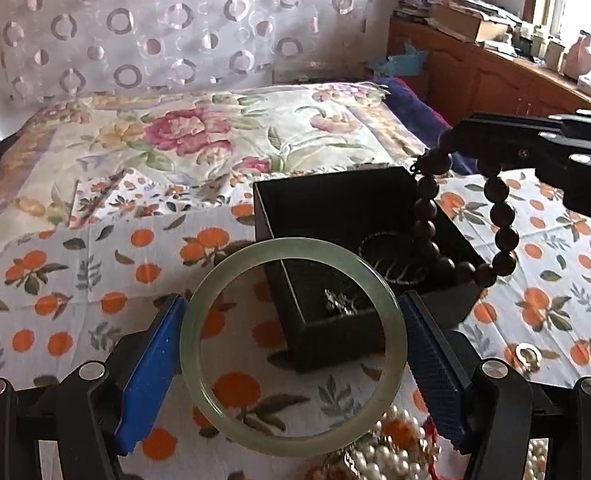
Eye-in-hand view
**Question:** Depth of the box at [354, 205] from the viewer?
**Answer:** ~291 millimeters

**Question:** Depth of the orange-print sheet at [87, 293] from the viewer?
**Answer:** ~246 millimeters

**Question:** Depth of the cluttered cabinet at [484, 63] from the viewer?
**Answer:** ~1375 millimeters

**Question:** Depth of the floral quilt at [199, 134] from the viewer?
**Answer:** ~1008 millimeters

